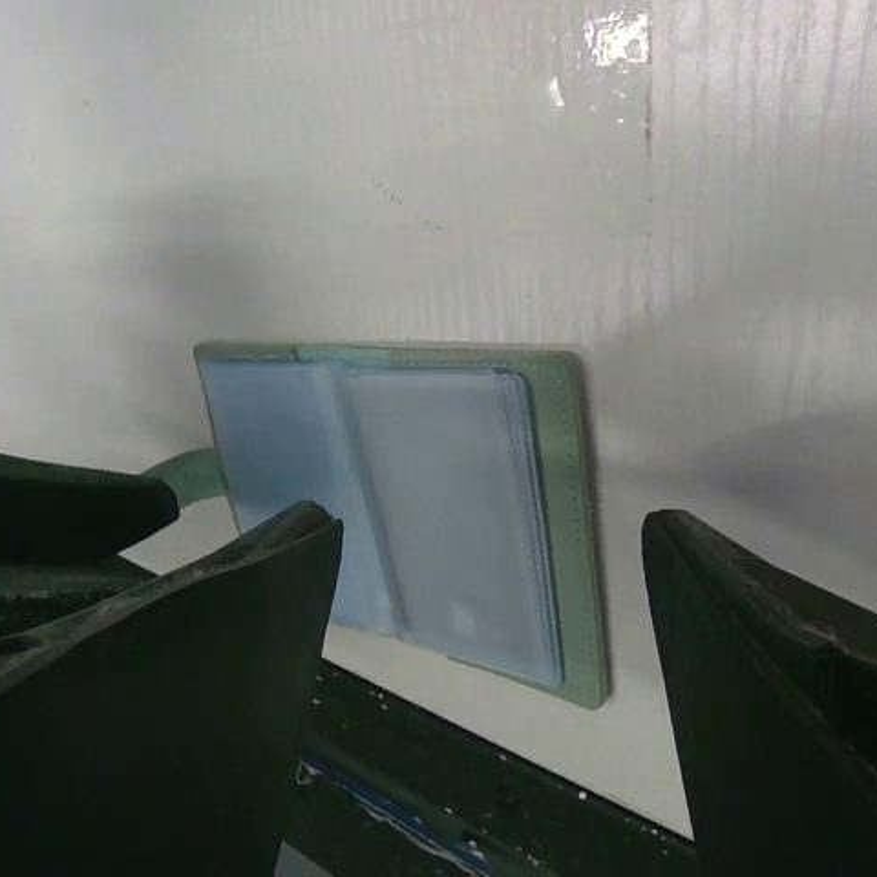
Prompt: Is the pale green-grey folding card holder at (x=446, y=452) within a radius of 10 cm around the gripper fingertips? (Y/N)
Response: Y

